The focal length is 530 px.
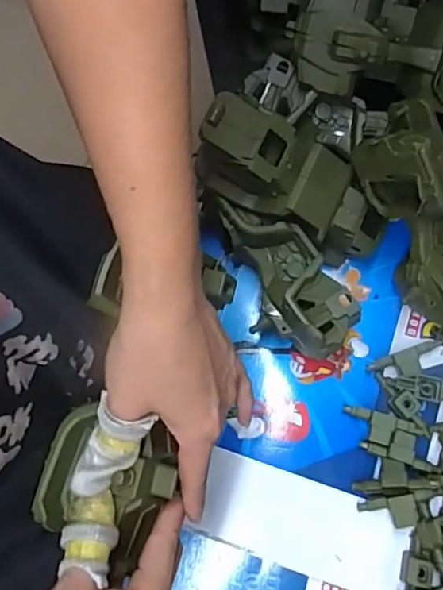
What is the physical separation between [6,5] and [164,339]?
163.9 centimetres

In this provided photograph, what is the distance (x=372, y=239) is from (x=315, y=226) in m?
0.057

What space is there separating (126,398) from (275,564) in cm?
25.1

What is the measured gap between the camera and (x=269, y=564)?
0.437 m

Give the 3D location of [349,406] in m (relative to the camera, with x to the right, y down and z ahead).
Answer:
(0.112, 0.095, 0.456)

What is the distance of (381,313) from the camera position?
482 mm

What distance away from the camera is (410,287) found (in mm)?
418

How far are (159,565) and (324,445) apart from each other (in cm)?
20.3

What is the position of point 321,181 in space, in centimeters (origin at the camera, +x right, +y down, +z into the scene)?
(8.4, -9.4, 43.0)

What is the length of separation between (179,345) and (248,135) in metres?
0.202

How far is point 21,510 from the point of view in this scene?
295 mm

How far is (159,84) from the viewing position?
22.2cm

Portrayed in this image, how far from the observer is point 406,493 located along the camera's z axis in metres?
0.420

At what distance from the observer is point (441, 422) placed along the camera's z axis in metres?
0.440

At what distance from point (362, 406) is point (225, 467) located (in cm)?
12.7

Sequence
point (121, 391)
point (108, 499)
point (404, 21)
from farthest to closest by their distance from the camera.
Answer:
point (404, 21) → point (108, 499) → point (121, 391)

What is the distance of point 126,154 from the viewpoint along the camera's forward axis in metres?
0.229

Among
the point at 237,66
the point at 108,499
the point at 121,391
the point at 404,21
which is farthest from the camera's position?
the point at 237,66

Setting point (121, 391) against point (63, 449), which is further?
point (63, 449)

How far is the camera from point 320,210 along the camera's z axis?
42.7 cm

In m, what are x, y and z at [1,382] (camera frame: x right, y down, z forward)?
(-0.095, 0.038, 0.249)

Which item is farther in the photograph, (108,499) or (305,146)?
(305,146)
